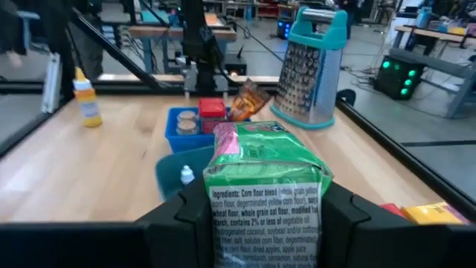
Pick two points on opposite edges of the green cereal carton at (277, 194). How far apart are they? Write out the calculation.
True size ≈ 3.6 cm
Edge pixels: (207, 194), (323, 194)
Size in pixels = 323 - 207 = 116 px
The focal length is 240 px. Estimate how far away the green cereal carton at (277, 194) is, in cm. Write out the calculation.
Distance from the camera = focal length * true size / size in pixels = 240 * 3.6 / 116 = 7.4 cm
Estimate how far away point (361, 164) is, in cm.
44.7
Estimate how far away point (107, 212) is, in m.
0.32
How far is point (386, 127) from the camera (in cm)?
244.9
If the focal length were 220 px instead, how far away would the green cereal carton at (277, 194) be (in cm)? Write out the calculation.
Distance from the camera = focal length * true size / size in pixels = 220 * 3.6 / 116 = 6.8 cm
